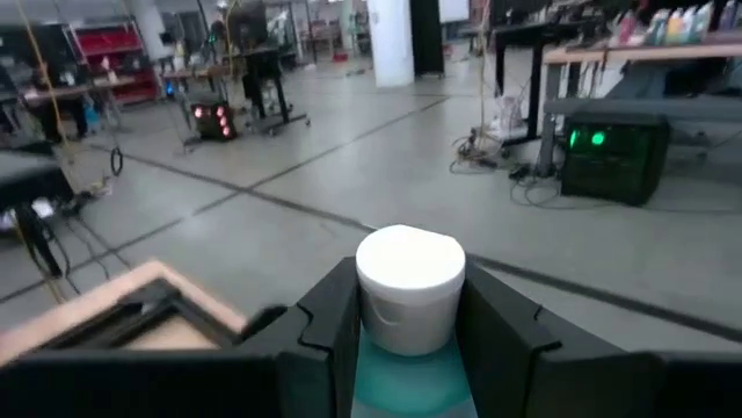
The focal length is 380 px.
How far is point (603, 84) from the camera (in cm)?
263.5
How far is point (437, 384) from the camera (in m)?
0.091
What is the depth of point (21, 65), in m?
4.523
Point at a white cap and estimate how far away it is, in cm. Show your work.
Pixel: (410, 259)
Endpoints: (357, 264), (464, 264)
Size in pixels = 464 - 357 = 107 px
Physical size ≈ 2.6 cm
Distance from the camera = focal length · physical size / size in pixels = 380 · 2.6 / 107 = 9.2 cm
